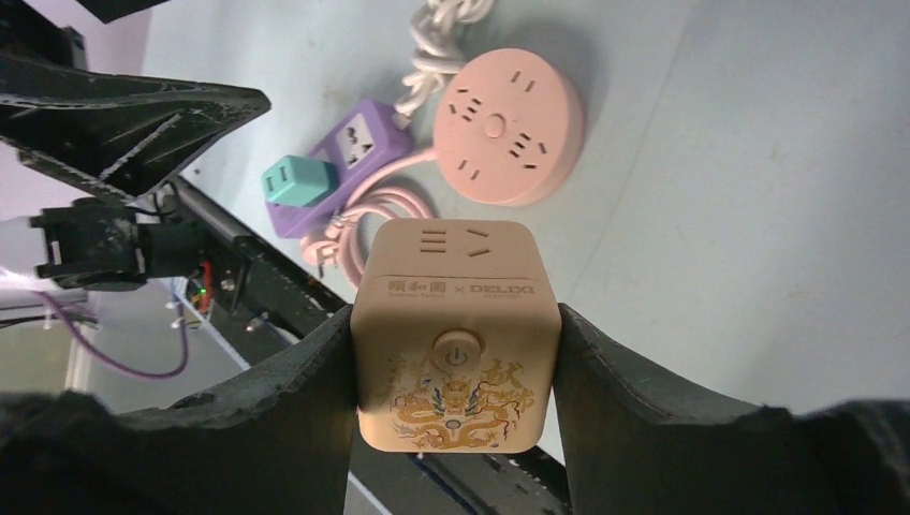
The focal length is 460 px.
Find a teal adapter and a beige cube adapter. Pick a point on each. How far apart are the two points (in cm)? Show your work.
Teal adapter: at (302, 178), depth ~ 34.9 cm
Beige cube adapter: at (456, 322), depth ~ 11.6 cm
Gap across the image ~ 14.1 cm
Depth gap = 34.9 - 11.6 = 23.3 cm
Distance = sqrt(gap across the image**2 + depth gap**2) = sqrt(14.1**2 + 23.3**2) = 27.2 cm
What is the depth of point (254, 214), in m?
0.499
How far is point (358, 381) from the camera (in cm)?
12.5
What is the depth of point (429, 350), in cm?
11.9
